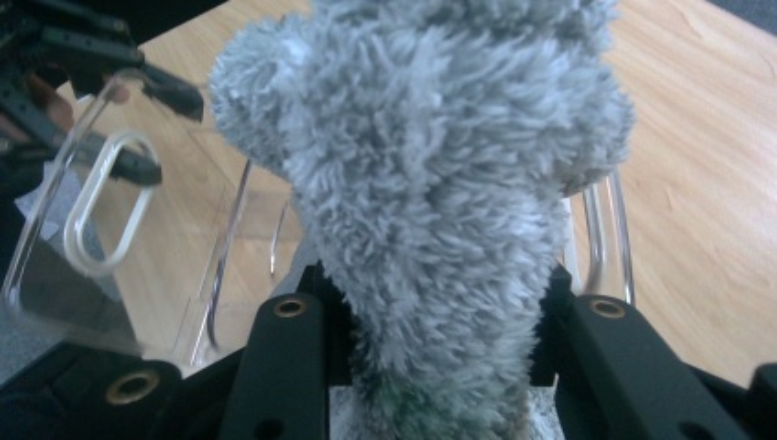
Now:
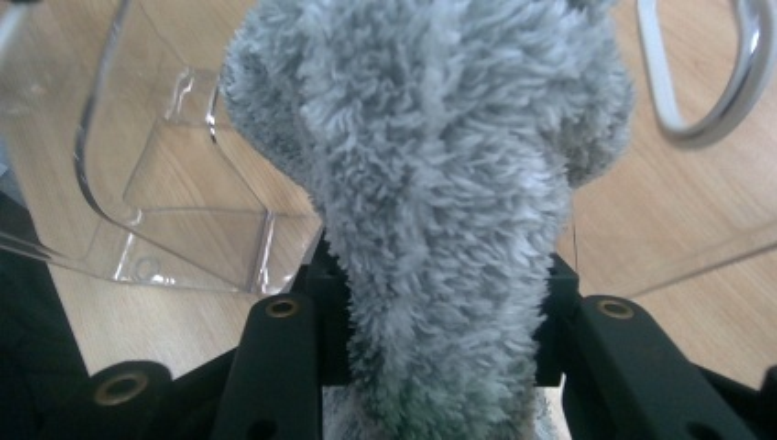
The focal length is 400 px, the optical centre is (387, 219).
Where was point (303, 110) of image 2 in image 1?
moved
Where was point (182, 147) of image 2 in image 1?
[238, 256]
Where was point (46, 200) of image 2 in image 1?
[138, 301]
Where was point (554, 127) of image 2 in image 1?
moved
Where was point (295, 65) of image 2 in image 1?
moved
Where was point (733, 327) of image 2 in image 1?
hidden
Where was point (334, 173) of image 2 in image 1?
moved
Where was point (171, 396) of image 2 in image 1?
on the gripper
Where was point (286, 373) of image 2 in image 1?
on the gripper
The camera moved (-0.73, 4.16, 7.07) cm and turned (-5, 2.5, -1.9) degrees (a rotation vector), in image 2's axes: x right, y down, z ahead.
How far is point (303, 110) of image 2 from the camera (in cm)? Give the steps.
Same point in image 1: it moved, so can't triangulate
Estimated depth ≈ 6.5 cm
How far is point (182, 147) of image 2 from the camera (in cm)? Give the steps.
Same point in image 1: (238, 256)
Lens distortion: small
With the camera's turn undone = (238, 256) rotated by (5, -2.5, 1.9) degrees = (218, 216)
Shift in y = 216 - 147 = 69 px
Pixels from centre = 216 - 219 = -3 px
Depth = (focal length · move down - pixels from centre · move ahead) / shift = (400 · 4.16 - (-3) · 7.07) / 69 = (1664 - (-21.21)) / 69 = 1685.21 / 69 = 24.4 cm
